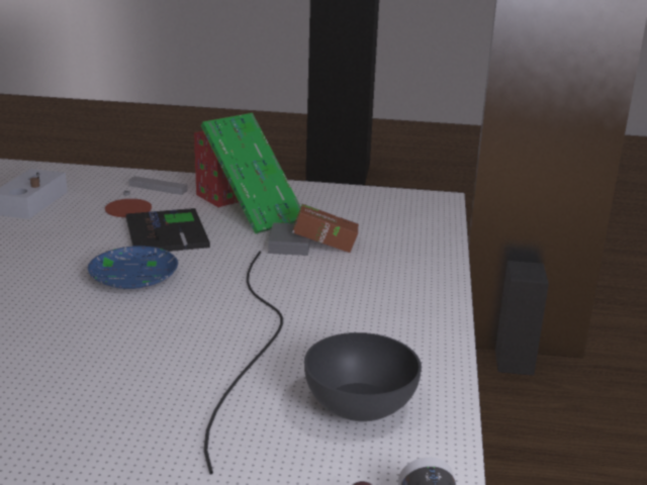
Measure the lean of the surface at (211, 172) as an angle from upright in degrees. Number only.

0

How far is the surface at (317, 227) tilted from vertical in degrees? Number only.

0

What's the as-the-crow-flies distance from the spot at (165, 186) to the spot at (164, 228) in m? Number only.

0.22

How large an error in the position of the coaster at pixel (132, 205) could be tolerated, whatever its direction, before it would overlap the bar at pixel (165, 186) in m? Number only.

0.06

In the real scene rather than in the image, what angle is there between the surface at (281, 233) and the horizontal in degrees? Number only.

0

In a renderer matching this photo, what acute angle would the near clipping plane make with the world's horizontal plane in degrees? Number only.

66

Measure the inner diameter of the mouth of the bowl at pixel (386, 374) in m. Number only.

0.14

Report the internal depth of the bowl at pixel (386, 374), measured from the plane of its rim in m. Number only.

0.06

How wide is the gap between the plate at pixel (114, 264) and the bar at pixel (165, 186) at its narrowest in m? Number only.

0.30

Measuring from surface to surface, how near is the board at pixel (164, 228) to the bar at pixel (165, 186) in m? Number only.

0.10

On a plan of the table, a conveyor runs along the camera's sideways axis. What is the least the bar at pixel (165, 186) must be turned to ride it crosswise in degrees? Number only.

71

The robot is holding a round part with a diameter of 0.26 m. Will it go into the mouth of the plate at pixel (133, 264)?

no

